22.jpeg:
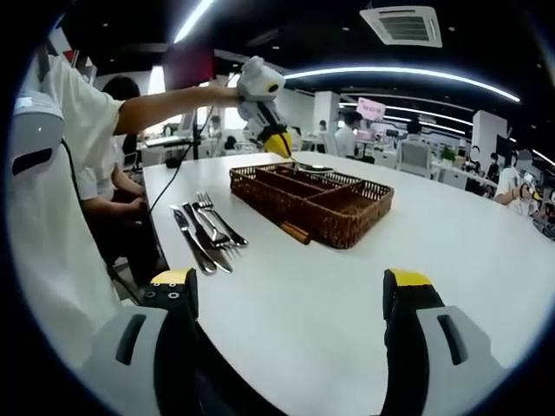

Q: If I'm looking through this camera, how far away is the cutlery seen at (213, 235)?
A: 266 millimetres
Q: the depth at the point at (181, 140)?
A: 846 millimetres
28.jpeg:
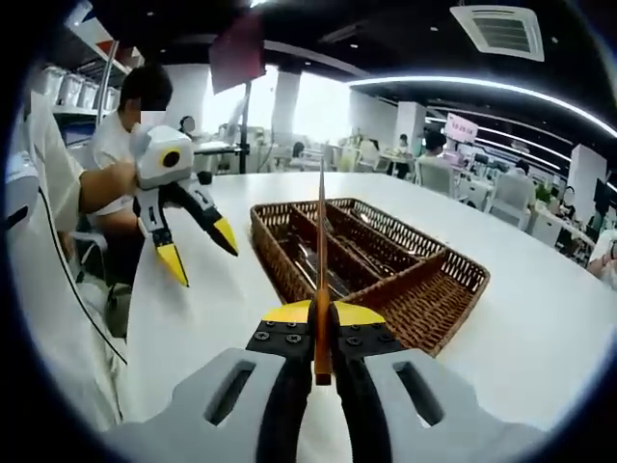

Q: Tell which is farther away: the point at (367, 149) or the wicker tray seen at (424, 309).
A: the point at (367, 149)
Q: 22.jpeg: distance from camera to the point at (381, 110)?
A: 2594 millimetres
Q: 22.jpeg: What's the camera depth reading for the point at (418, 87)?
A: 3003 millimetres
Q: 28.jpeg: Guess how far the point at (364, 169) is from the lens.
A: 3461 millimetres
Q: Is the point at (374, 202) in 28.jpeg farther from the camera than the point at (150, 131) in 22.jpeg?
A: nope
